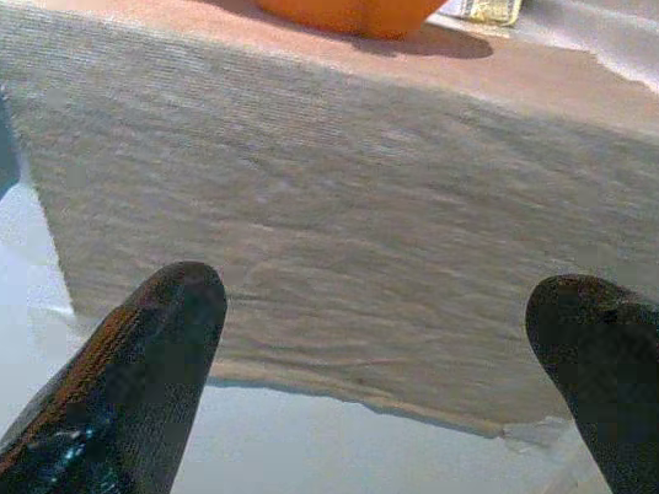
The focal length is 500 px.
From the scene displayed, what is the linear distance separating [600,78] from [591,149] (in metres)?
0.116

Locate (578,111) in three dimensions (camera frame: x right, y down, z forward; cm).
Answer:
(10.1, -5.5, 20.0)

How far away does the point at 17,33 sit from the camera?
0.202 m

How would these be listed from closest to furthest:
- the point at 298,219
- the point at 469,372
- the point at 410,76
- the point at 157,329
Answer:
the point at 157,329 < the point at 410,76 < the point at 298,219 < the point at 469,372

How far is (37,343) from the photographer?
1.053 feet

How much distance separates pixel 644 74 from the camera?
1.043ft

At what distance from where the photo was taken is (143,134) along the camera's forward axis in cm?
22.0

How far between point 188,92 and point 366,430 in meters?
0.236

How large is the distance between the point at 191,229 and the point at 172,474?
18.1 centimetres

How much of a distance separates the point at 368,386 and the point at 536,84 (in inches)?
7.48

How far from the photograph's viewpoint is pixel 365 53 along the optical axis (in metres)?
0.225

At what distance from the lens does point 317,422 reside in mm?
329

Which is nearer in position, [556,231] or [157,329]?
[157,329]

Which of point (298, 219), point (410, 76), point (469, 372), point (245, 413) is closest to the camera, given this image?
point (410, 76)

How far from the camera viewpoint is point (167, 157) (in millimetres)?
225

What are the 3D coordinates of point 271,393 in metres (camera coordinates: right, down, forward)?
(-0.037, 0.095, 0.318)

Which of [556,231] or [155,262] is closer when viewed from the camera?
[556,231]

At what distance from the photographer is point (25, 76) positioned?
21.2 centimetres

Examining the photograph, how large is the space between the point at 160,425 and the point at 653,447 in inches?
2.76

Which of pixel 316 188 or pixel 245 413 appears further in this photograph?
pixel 245 413

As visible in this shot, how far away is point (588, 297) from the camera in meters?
0.084

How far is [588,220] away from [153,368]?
0.204 m

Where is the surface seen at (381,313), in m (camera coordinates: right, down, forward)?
(0.028, 0.036, 0.262)
